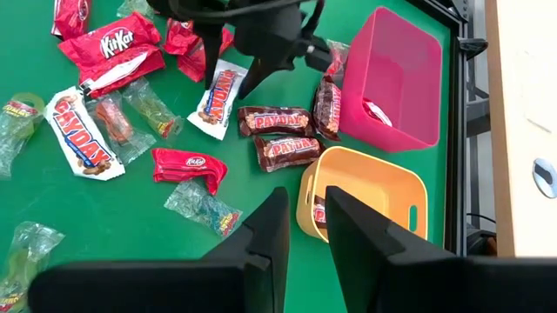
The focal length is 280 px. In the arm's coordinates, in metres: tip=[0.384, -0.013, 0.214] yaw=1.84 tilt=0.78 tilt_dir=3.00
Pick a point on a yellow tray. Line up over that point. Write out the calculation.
Yellow tray: at (385, 186)
Spot straight below the gripper: (212, 236)
Gap right in the image: about 0.226 m
Gap up in the image: about 0.070 m
Image right, in the arm's axes = (cos(yaw), sin(yaw)) = (cos(1.84), sin(1.84)) = (-0.266, 0.964)
Image up, in the arm's axes = (-sin(yaw), cos(yaw)) = (-0.964, -0.266)
Move = gap right * image right + gap up * image up = 0.226 * (-0.266, 0.964) + 0.070 * (-0.964, -0.266) = (-0.128, 0.199) m
New position = tip + move = (0.384, -0.013) + (-0.128, 0.199) = (0.256, 0.186) m
Length of the move = sqrt((-0.128)^2 + 0.199^2) = 0.237 m
Lined up before moving (within 0.02 m)? 0.237 >= 0.02, so no
